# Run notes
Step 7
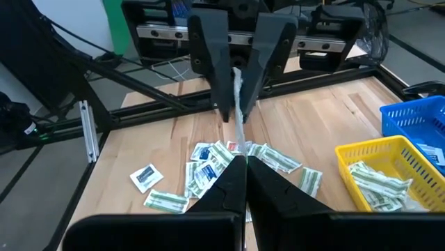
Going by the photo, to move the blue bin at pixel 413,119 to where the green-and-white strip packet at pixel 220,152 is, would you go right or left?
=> left
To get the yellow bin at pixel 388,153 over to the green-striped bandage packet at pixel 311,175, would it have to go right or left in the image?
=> left
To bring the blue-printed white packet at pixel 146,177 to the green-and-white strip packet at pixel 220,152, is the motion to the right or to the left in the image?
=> right
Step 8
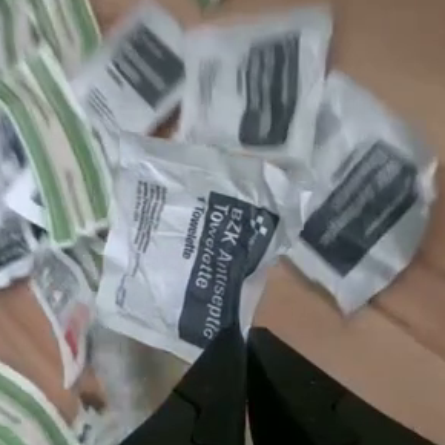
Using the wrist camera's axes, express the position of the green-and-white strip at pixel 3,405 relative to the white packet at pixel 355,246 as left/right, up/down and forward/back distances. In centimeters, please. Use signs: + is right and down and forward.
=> -13.3, 6.9, 8.1
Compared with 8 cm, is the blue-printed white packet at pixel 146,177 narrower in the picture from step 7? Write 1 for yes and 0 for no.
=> 1
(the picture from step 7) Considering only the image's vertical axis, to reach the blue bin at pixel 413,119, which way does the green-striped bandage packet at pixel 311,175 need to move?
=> up
